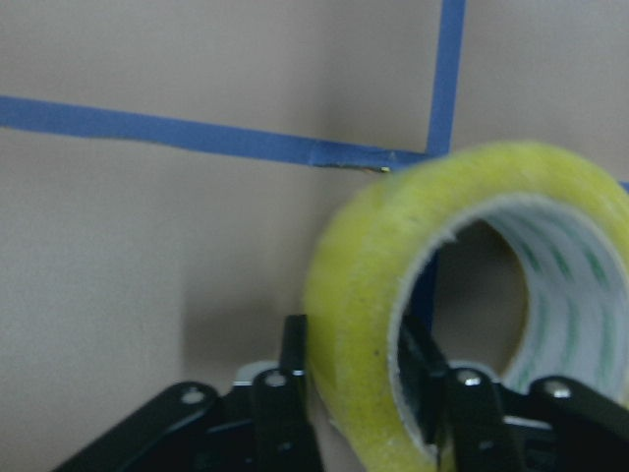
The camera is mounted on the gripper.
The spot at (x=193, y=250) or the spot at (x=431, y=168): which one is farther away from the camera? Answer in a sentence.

In this photo, of the spot at (x=193, y=250) and the spot at (x=431, y=168), the more distant one is the spot at (x=193, y=250).

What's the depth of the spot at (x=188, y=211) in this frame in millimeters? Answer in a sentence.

The spot at (x=188, y=211) lies at roughly 153 millimetres from the camera.

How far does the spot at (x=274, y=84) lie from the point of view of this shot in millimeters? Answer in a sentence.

The spot at (x=274, y=84) appears at a camera distance of 160 millimetres.

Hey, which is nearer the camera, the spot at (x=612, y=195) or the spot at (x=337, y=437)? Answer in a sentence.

From the camera's viewpoint, the closer of the spot at (x=612, y=195) and the spot at (x=337, y=437) is the spot at (x=612, y=195).

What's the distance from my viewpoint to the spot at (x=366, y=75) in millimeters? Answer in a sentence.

Measured from the camera, the spot at (x=366, y=75) is 168 millimetres away.

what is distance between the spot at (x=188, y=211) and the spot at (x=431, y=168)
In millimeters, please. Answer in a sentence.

Measured point to point, the spot at (x=188, y=211) and the spot at (x=431, y=168) are 81 millimetres apart.

